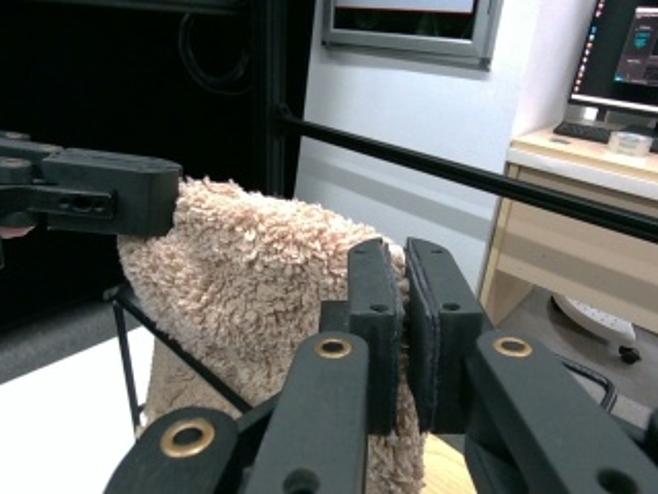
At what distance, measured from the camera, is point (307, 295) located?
157 millimetres

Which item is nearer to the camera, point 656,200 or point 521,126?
point 656,200

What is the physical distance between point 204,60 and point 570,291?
1.316m

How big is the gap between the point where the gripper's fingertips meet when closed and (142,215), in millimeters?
92

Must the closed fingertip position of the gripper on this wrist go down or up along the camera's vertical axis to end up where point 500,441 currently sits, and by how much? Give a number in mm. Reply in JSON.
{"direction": "down", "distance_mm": 22}

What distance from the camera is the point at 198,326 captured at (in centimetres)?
16.6

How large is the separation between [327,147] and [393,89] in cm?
39.4

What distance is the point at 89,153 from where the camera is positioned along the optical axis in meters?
0.162

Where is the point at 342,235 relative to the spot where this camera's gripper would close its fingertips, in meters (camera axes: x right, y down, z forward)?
(-0.011, -0.010, 0.039)

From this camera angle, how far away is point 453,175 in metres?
1.053

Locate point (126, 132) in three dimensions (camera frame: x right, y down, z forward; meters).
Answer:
(-0.591, -0.335, 1.341)

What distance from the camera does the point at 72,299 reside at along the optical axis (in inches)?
62.71

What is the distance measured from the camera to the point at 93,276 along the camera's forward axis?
5.310ft

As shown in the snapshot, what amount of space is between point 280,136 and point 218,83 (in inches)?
9.76

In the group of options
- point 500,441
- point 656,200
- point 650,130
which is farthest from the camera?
point 650,130

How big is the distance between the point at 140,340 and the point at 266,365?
0.472 m

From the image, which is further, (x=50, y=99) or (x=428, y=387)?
(x=50, y=99)

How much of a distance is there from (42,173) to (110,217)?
2.7 cm

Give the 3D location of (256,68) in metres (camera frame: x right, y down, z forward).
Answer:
(-0.222, -0.548, 1.388)

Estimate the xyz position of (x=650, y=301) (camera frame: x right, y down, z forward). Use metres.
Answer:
(0.855, 0.145, 1.131)

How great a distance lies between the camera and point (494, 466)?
0.065 meters

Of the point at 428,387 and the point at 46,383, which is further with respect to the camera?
the point at 46,383

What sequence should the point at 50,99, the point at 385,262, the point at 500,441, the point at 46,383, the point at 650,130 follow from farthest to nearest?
1. the point at 650,130
2. the point at 50,99
3. the point at 46,383
4. the point at 385,262
5. the point at 500,441

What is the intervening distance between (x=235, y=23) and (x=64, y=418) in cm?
130.7

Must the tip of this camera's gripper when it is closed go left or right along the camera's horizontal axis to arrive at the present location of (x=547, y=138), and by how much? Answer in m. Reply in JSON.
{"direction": "right", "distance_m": 0.622}

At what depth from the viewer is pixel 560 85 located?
53.65 inches

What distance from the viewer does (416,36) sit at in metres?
1.311
